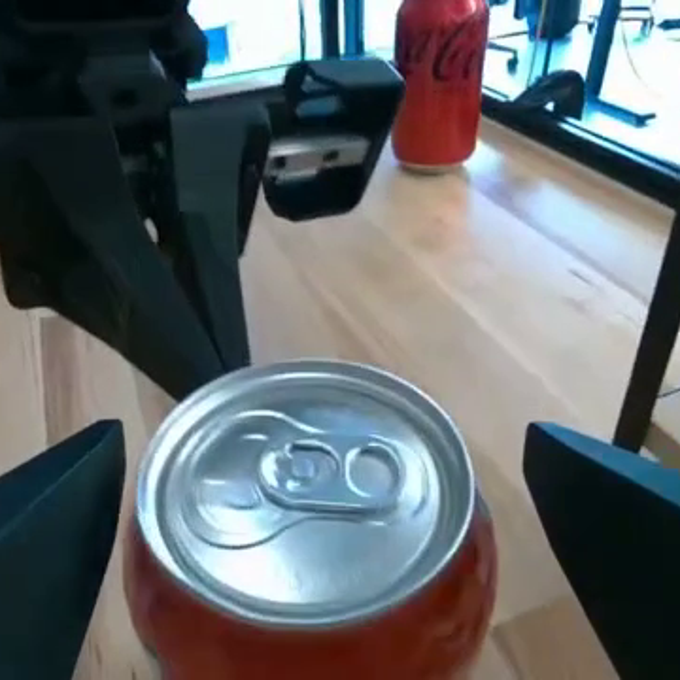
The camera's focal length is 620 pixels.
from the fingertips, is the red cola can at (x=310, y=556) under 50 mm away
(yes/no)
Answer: yes
